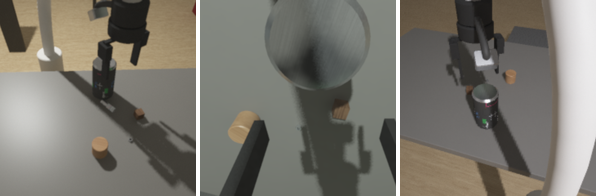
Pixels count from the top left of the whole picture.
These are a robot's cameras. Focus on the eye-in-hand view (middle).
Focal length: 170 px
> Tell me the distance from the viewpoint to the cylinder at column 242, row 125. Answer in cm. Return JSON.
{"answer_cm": 26.6}
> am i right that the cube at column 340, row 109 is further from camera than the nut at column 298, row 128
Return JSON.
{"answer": false}
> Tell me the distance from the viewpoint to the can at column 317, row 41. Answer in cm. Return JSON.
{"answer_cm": 10.2}
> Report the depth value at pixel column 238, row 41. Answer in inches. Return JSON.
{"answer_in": 9.2}
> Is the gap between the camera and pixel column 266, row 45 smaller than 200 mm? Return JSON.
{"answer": true}
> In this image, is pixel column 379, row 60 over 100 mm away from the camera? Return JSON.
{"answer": true}
